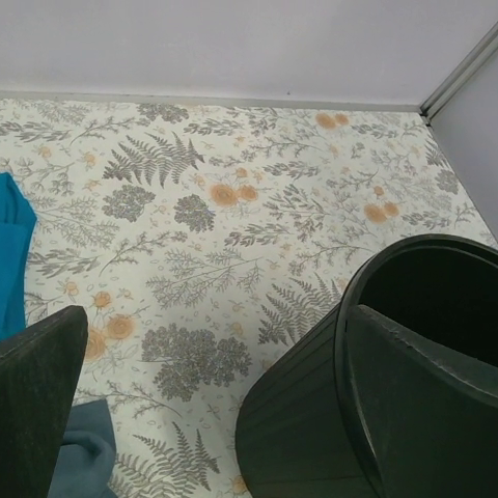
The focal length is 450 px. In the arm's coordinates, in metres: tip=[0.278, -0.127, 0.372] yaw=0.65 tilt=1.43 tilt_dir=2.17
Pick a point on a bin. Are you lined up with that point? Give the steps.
Bin: pixel (302, 436)
Spot straight below the gripper: (111, 449)
Gap right in the image ≈ 0.119 m
Gap up in the image ≈ -0.006 m (as if seen from straight overhead; perspective puts the point's pixel above the landing spot)
Image right, in the arm's axes = (cos(yaw), sin(yaw)) = (cos(0.65), sin(0.65)) = (0.796, 0.605)
Image up, in the arm's axes = (-sin(yaw), cos(yaw)) = (-0.605, 0.796)
Move = gap right × image right + gap up × image up = 0.119 × (0.796, 0.605) + (-0.006) × (-0.605, 0.796) = (0.098, 0.067) m
Target = tip + move = (0.278, -0.127) + (0.098, 0.067) = (0.376, -0.060) m
Length of the move = √(0.098² + 0.067²) = 0.119 m
Lined up (within 0.02 m)? 0.119 ≥ 0.02, so no
